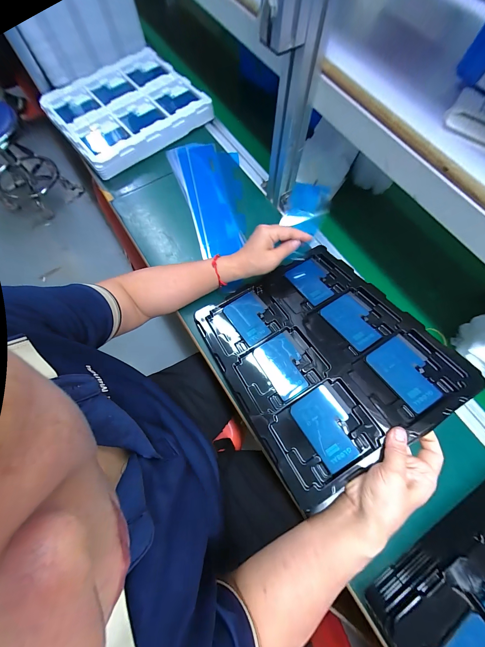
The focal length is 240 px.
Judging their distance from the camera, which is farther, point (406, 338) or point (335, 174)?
point (335, 174)

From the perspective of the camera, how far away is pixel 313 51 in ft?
0.96

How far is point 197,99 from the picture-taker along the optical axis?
0.58 metres

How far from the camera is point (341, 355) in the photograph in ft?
1.16

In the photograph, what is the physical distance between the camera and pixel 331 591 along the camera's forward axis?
259 mm

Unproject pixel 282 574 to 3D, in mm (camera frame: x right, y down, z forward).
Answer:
(47, 294, 280)

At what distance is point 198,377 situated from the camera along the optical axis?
1.873 feet

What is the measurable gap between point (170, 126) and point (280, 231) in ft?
1.41

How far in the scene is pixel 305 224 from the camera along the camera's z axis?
0.43m

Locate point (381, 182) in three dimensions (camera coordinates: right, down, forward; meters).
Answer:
(0.295, -0.299, 0.508)

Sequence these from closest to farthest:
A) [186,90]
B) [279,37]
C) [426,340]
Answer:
[279,37] < [426,340] < [186,90]

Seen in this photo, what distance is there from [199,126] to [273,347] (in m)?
0.59

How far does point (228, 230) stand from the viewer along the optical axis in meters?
0.51

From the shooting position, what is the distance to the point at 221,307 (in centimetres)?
43.0

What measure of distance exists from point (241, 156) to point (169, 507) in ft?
2.26

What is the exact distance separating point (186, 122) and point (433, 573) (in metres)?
0.92

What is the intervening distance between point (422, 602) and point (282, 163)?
26.23 inches

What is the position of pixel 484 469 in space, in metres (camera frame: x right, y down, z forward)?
(0.383, 0.230, 0.378)

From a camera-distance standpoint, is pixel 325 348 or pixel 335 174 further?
pixel 335 174

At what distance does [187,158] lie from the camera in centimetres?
58.1

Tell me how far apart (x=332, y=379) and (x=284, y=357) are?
0.07 meters

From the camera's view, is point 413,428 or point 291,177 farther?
point 291,177

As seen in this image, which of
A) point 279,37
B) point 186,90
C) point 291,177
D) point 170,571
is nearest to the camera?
point 170,571
